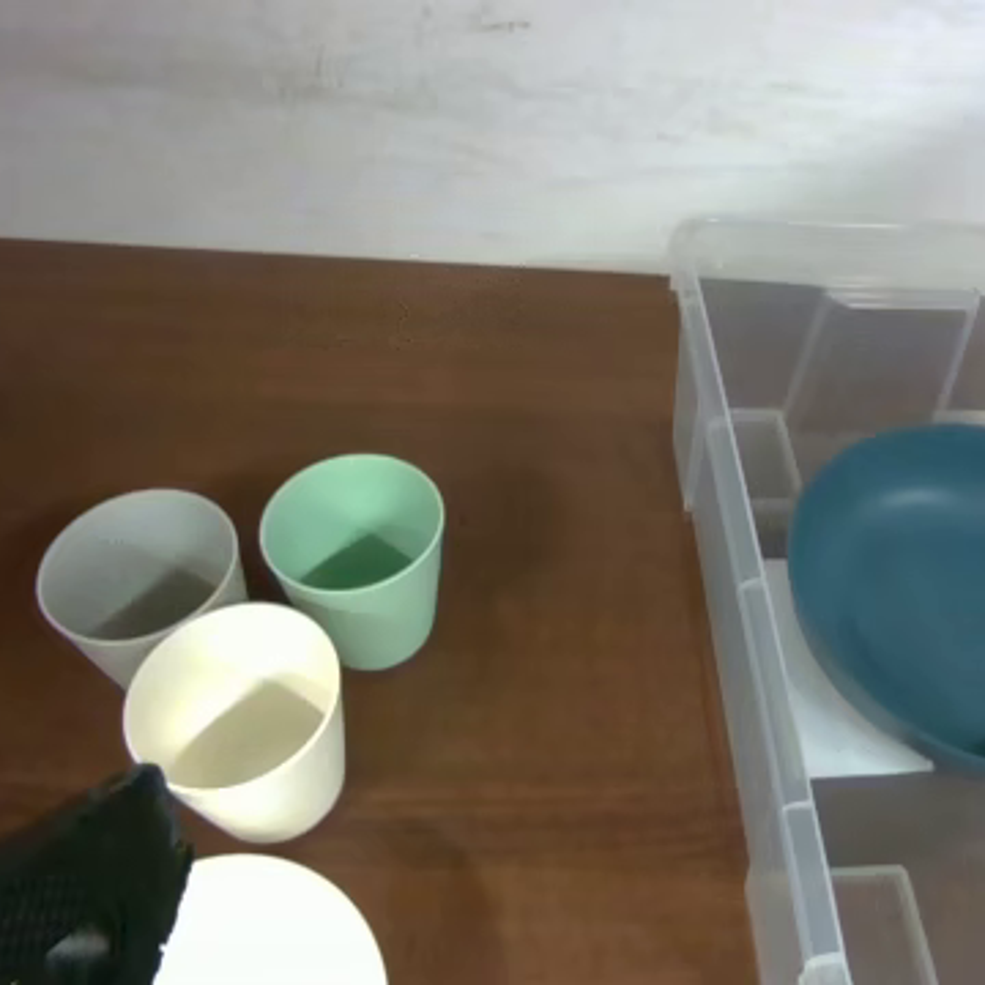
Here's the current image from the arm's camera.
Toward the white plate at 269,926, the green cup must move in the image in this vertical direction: down.
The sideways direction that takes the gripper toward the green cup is left.
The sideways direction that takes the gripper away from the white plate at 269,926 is right.
